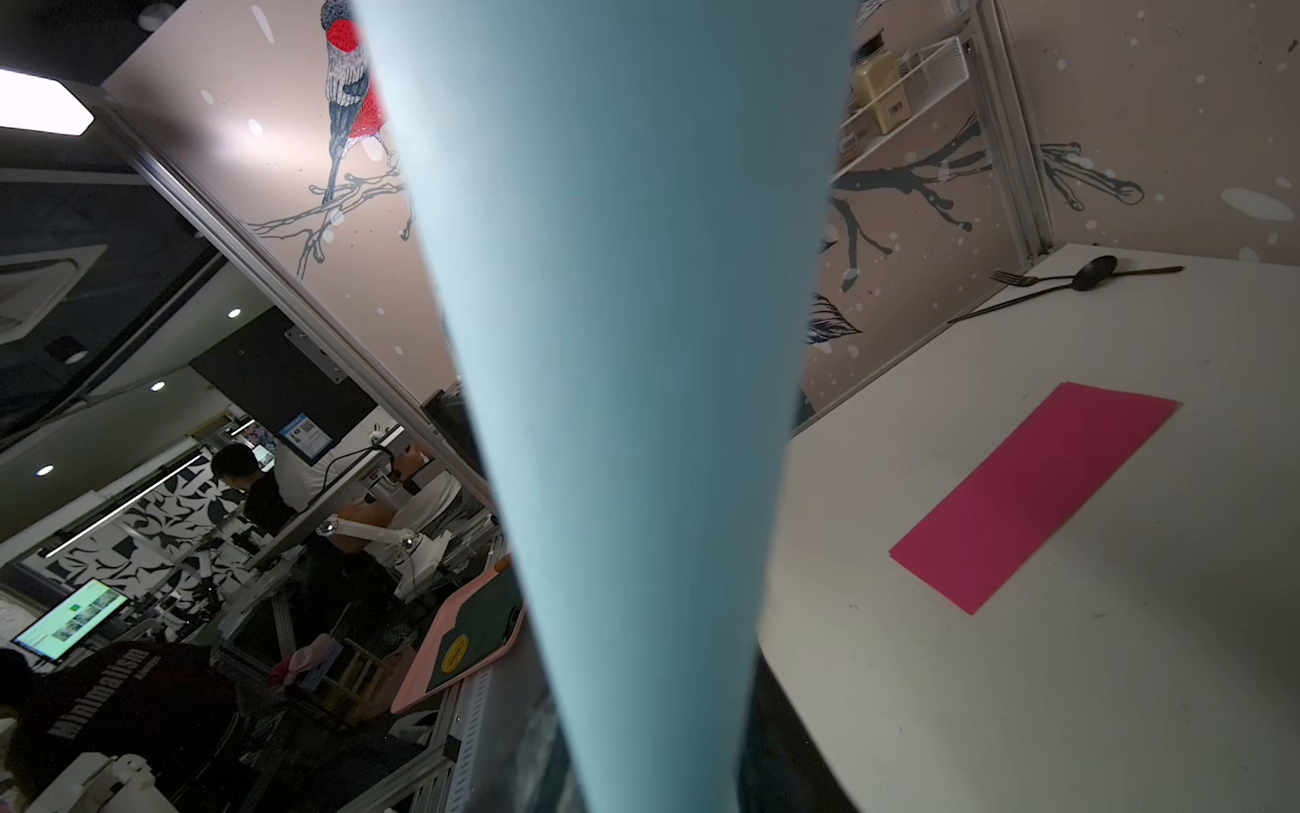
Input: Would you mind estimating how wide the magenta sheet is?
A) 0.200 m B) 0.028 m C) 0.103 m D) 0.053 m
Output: C
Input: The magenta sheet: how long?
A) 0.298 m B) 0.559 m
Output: A
